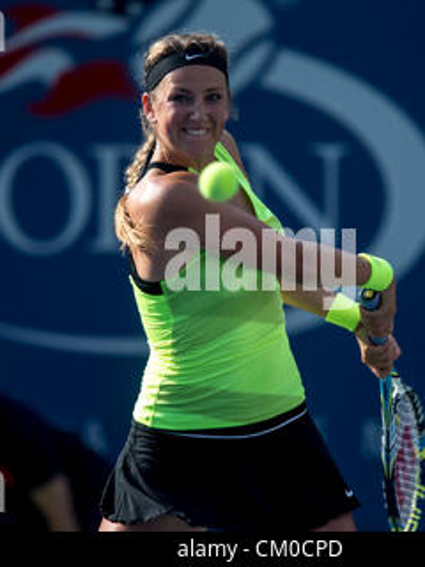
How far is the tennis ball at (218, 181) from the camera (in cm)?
441.0
